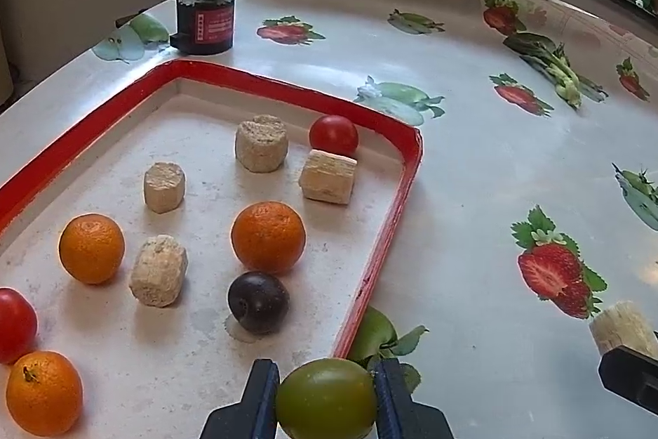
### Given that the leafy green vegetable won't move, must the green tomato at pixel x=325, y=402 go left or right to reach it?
Right.

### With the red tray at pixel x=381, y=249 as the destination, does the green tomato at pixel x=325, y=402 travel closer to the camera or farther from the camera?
Farther.

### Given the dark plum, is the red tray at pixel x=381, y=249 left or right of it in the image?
Right.

